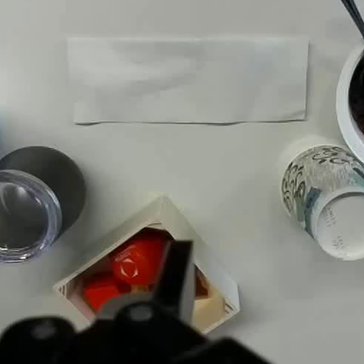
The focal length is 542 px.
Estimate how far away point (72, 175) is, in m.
0.513
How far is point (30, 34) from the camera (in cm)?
51.7
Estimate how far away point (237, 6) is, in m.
0.518
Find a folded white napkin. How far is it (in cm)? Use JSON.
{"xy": [190, 83], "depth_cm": 53.7}
